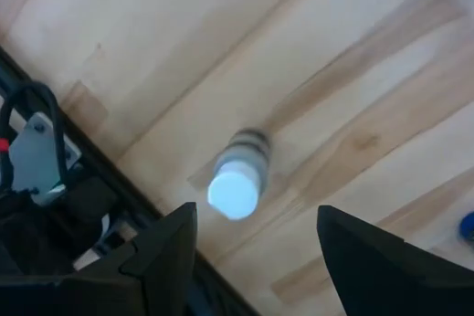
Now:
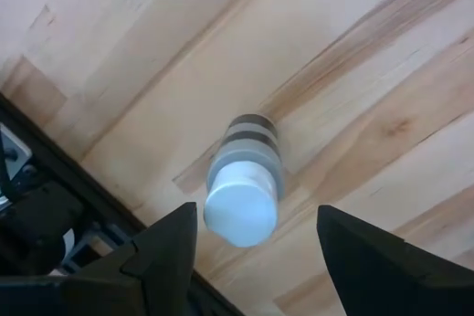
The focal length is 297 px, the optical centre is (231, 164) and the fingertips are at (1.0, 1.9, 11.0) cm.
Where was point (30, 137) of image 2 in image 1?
[80, 142]
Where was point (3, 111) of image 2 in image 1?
[63, 122]
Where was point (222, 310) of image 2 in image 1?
[225, 293]
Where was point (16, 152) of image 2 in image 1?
[70, 153]
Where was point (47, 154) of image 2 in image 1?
[92, 156]
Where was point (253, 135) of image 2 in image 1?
[249, 143]
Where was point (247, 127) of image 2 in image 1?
[246, 137]
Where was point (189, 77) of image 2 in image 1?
[205, 96]
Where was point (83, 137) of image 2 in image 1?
[119, 143]
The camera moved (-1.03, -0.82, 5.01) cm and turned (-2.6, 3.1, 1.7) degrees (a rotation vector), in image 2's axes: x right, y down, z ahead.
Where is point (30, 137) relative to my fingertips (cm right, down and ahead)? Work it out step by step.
Same point in image 1: (80, 142)
Lens distortion: small
Without the rotation = (80, 142) rotated by (2.6, -3.1, -1.7) degrees = (58, 132)
Disparity in x = 58 - 30 = 28 px
Pixels from centre = 58 - 231 = -173 px
Depth = (focal length * move right - pixels from centre * move ahead) / disparity = (297 * (-1.03) - (-173) * 5.01) / 28 = (-305.91 - (-866.73)) / 28 = 560.82 / 28 = 20.0 cm
Right of the camera: about -13.7 cm
Down from the camera: about -1.8 cm
Offset = (right, down, depth) - fingertips = (-13.7, -1.8, 20.0) - (1.0, 1.9, 11.0) = (-14.7, -3.7, 9.0) cm
Between the fingers? no
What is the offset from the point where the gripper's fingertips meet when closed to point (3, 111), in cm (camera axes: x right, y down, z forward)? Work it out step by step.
Same point in image 1: (63, 122)
Lens distortion: small
Without the rotation = (63, 122) rotated by (2.6, -3.1, -1.7) degrees = (38, 112)
Disparity in x = 38 - 3 = 35 px
Pixels from centre = 38 - 231 = -193 px
Depth = (focal length * move right - pixels from centre * move ahead) / disparity = (297 * (-1.03) - (-193) * 5.01) / 35 = (-305.91 - (-966.93)) / 35 = 661.02 / 35 = 18.9 cm
Right of the camera: about -14.7 cm
Down from the camera: about -3.4 cm
Offset = (right, down, depth) - fingertips = (-14.7, -3.4, 18.9) - (1.0, 1.9, 11.0) = (-15.7, -5.3, 7.9) cm
Between the fingers? no
